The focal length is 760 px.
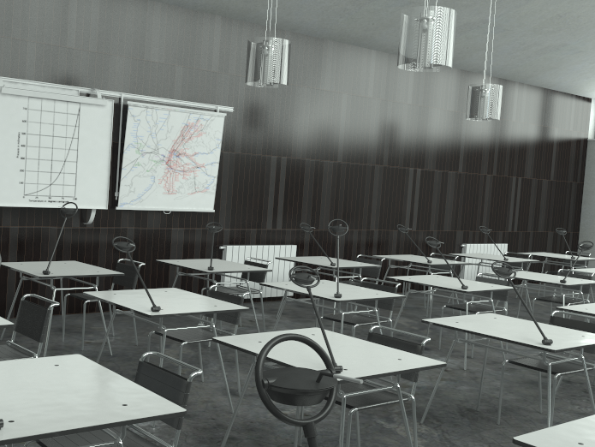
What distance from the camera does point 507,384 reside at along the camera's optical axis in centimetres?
585

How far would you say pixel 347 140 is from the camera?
386 inches

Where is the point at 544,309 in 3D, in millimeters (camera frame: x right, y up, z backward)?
(3194, -1115, -9973)

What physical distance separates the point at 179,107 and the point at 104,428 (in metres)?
6.14

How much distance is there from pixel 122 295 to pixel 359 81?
231 inches

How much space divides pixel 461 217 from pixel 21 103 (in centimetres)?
684

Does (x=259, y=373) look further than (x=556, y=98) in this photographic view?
No

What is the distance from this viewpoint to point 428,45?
486 cm

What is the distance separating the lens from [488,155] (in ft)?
38.5

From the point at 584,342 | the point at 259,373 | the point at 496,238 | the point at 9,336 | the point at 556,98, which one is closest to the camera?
the point at 259,373

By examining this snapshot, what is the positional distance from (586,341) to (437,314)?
15.6 feet

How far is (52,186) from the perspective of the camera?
23.2ft

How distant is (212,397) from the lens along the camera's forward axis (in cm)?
499

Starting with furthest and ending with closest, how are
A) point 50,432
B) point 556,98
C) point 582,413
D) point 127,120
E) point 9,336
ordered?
1. point 556,98
2. point 127,120
3. point 9,336
4. point 582,413
5. point 50,432

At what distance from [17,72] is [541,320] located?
6.38 metres

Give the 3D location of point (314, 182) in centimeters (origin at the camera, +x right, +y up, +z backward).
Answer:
(21, 51, -949)

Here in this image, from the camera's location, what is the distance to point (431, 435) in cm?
453

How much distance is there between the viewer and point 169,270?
8.24m

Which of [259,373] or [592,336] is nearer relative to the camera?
[259,373]

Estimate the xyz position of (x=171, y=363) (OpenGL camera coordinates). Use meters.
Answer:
(-0.97, -1.08, -5.83)

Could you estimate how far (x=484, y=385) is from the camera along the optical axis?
578cm

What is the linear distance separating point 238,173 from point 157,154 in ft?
3.78
